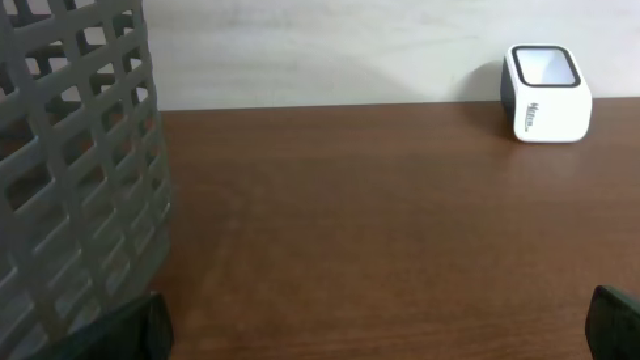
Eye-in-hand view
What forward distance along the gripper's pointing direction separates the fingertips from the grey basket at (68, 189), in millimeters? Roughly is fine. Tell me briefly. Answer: Around 118 millimeters forward.
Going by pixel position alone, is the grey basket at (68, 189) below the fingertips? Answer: No.
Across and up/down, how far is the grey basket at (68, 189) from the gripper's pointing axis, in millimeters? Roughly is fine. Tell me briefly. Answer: Move the gripper 162 millimeters left and 36 millimeters down.
